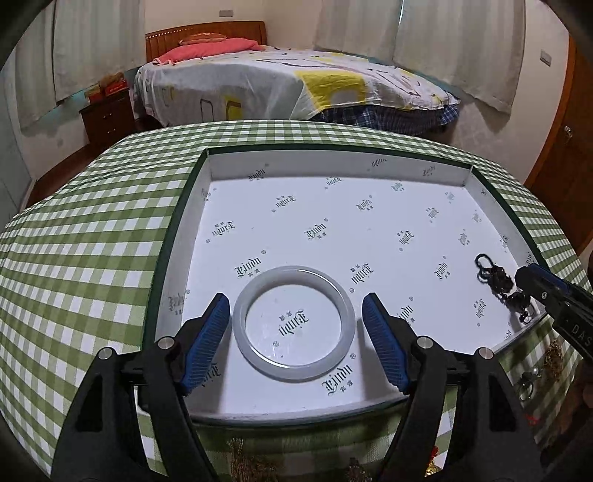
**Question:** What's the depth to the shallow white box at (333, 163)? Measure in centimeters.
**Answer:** about 22.2 centimeters

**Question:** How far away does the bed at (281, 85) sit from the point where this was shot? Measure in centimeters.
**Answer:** about 38.9 centimeters

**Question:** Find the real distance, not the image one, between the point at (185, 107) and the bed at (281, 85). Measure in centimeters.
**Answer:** about 59.7 centimeters

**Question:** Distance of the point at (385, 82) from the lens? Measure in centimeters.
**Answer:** about 60.5 centimeters

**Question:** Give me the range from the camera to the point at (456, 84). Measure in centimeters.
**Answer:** about 96.3 centimeters

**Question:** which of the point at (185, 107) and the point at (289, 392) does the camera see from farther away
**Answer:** the point at (185, 107)

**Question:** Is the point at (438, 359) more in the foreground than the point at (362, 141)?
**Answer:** yes

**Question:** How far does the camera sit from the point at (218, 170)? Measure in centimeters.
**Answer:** about 21.1 centimeters

